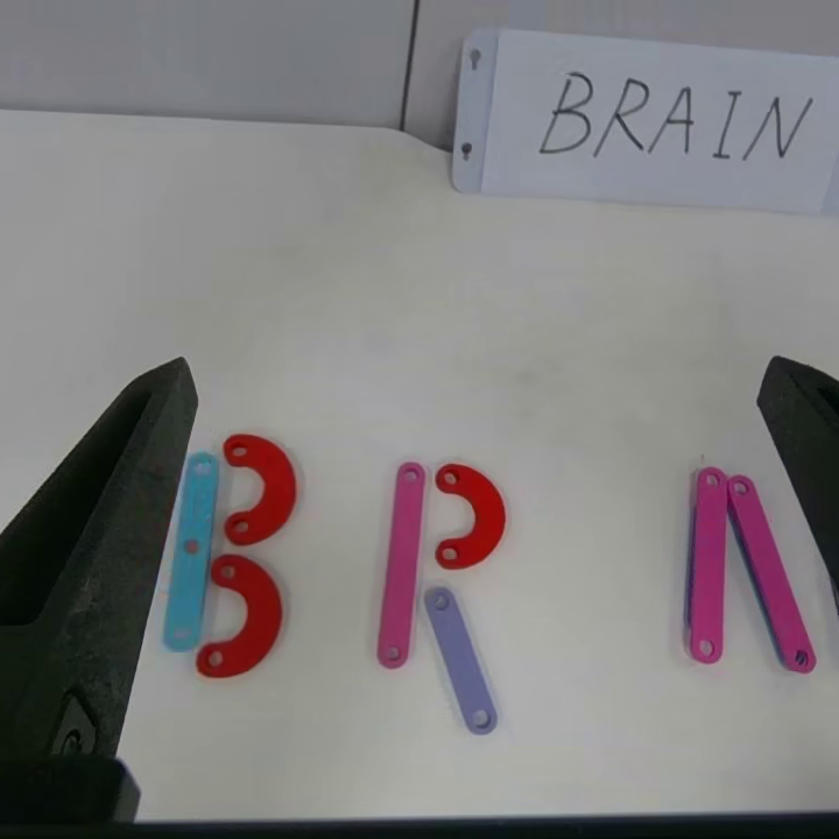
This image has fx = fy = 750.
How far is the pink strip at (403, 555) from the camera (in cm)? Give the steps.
Real span: about 12.8 cm
Edges: (391, 668), (414, 463)
Apparent span = sqrt((414 - 391)^2 + (668 - 463)^2) = 206 px
Depth = focal length * real span / apparent span = 750 * 12.8 / 206 = 46.6 cm
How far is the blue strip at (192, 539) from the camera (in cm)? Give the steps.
Real span: about 11.8 cm
Edges: (180, 649), (203, 452)
Apparent span = sqrt((203 - 180)^2 + (649 - 452)^2) = 198 px
Depth = focal length * real span / apparent span = 750 * 11.8 / 198 = 44.7 cm
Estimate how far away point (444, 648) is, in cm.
44.2
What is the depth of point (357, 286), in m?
0.55
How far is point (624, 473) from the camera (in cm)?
51.0
